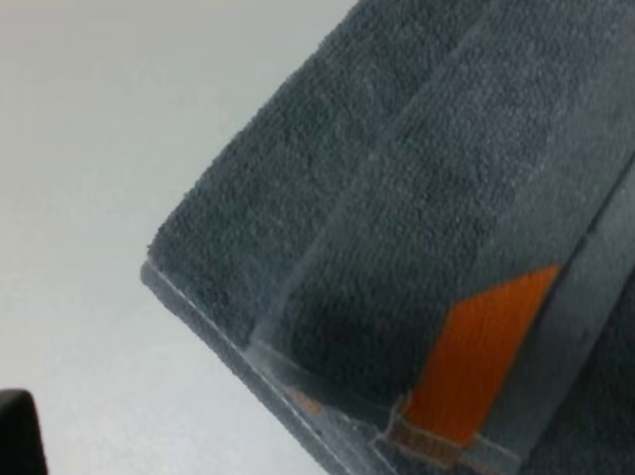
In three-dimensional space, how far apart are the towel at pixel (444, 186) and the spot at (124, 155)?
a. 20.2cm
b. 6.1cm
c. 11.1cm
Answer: c.
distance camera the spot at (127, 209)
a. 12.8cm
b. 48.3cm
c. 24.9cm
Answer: c.
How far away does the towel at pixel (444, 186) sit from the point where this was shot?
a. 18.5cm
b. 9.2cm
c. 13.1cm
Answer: a.
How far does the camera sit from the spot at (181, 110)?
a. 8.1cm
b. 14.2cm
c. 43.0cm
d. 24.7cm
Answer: d.
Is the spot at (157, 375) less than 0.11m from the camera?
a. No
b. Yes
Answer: a.
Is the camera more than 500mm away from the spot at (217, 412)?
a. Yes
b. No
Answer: b.
